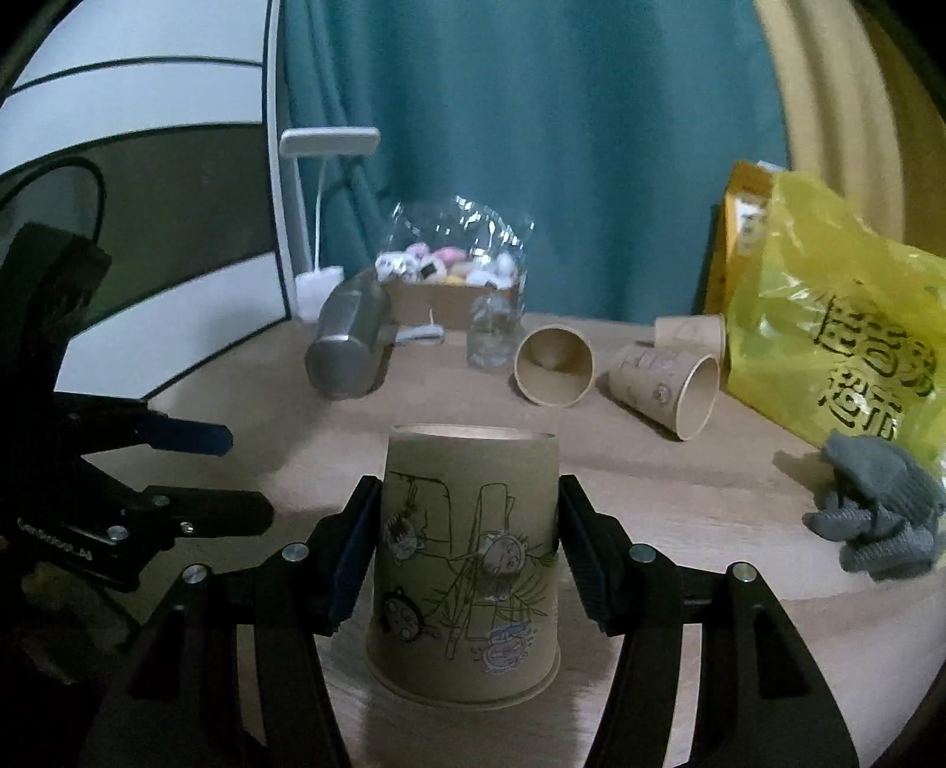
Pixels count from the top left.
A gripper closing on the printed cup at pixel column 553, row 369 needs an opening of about 7.1cm.
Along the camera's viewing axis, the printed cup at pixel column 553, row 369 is 35.6cm out.
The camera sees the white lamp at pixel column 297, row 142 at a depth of 38.2cm.
